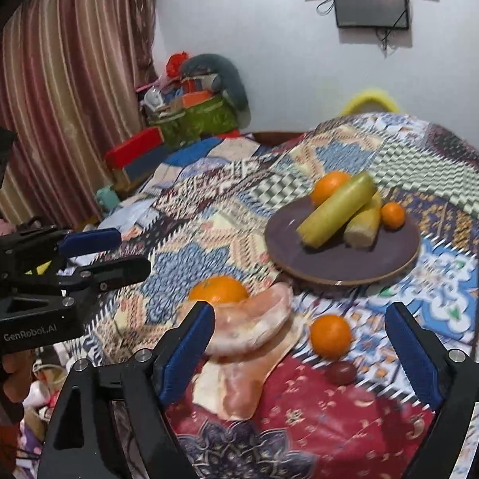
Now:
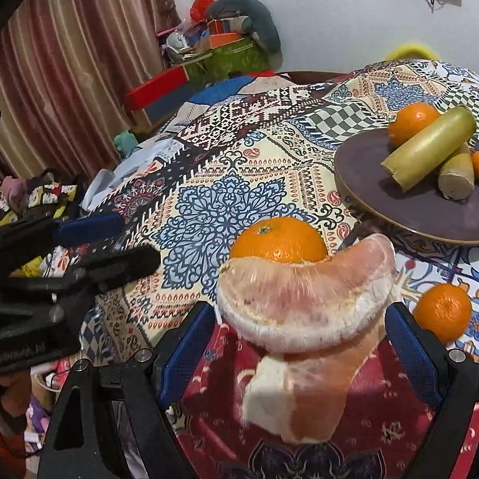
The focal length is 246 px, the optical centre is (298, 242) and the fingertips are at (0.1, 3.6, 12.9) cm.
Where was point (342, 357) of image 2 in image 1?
[255, 362]
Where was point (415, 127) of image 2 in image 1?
[329, 194]
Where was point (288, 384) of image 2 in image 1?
[220, 378]
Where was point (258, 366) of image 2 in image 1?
[203, 367]
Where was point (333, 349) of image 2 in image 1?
[245, 355]
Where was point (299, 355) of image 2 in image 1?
[225, 359]
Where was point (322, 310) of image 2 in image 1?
[234, 330]
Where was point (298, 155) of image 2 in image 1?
[241, 225]
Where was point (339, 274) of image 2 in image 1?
[247, 309]
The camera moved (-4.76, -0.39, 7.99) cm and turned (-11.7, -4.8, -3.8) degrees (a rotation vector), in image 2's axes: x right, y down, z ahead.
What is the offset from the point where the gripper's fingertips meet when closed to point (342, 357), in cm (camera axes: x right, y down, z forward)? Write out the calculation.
Same point in image 1: (255, 362)
Lens distortion: too large to triangulate
Depth ≈ 11.9 cm
Right of the camera ≈ 2.3 cm
Down from the camera ≈ 6.1 cm
Offset = (right, down, depth) - fingertips = (2.3, 6.1, 11.9) - (0.1, 3.6, 12.9) = (2.2, 2.5, -1.0) cm
Between the fingers? no
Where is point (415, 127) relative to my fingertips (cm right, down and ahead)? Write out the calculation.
Same point in image 1: (329, 194)
Lens distortion: too large to triangulate
Depth ≈ 20.1 cm
Right of the camera ≈ 11.5 cm
Down from the camera ≈ -11.4 cm
Offset = (right, down, depth) - fingertips = (11.5, -11.4, 20.1) - (0.1, 3.6, 12.9) = (11.4, -15.0, 7.2) cm
Between the fingers? no
